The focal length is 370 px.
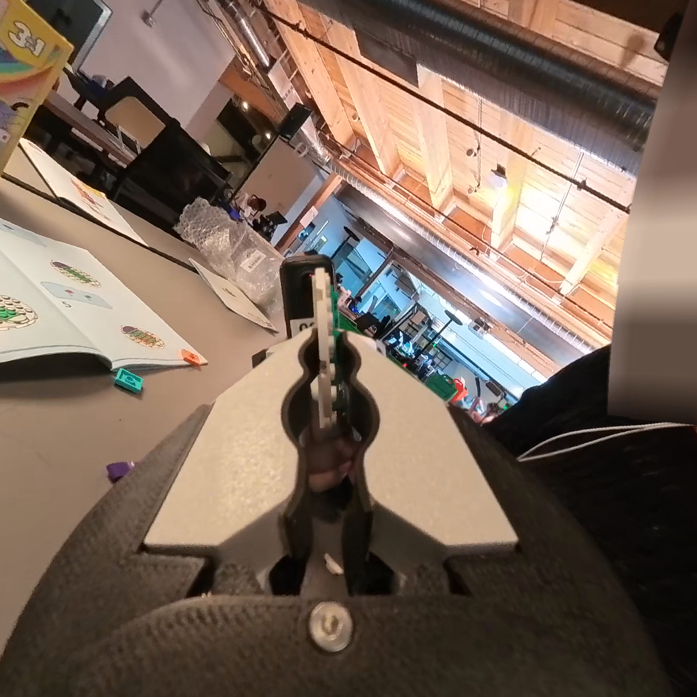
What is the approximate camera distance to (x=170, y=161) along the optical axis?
1.985 metres

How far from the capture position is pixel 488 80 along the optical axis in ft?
8.757

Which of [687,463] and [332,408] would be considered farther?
[687,463]

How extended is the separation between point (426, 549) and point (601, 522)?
176 mm

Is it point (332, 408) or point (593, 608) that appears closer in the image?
point (593, 608)

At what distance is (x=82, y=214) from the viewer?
0.463 meters

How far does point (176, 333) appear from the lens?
0.361 meters

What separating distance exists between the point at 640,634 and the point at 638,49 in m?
3.877

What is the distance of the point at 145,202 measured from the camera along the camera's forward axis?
205.1cm

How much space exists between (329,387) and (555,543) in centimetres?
8.2

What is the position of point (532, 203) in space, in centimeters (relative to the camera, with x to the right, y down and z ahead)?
(232.4, -181.8, 504.3)

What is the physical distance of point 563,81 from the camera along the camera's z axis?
2.357 metres

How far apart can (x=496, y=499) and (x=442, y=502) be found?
1.1 cm

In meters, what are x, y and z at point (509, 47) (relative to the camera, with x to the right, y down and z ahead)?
(0.970, -1.829, 2.474)

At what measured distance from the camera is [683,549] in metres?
0.156

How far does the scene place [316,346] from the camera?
123mm

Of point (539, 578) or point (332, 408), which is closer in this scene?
point (539, 578)

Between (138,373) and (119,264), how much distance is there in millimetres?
214

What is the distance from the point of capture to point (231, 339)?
0.478 metres

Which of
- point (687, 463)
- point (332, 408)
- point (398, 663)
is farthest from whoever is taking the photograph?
point (687, 463)

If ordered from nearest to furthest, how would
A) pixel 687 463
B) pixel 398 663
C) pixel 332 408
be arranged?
pixel 398 663 < pixel 332 408 < pixel 687 463

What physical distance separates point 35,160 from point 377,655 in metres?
0.668

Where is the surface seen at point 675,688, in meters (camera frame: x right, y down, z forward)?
(0.101, 0.107, 0.114)
